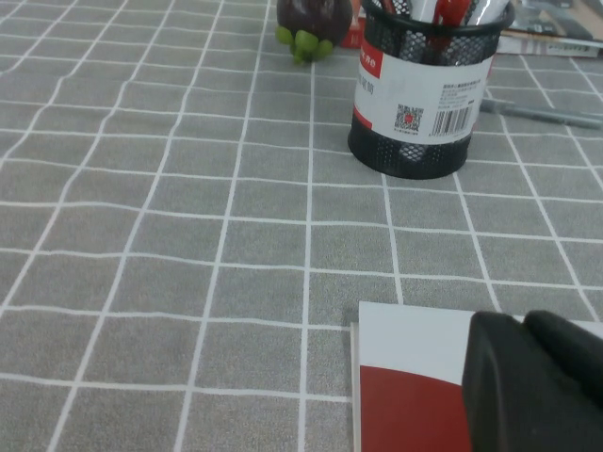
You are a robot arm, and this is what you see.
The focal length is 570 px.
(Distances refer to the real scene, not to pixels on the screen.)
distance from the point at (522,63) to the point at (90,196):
15.7 inches.
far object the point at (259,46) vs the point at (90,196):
The point at (259,46).
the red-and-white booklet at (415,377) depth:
10.0 inches.
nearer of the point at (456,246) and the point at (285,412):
The point at (285,412).
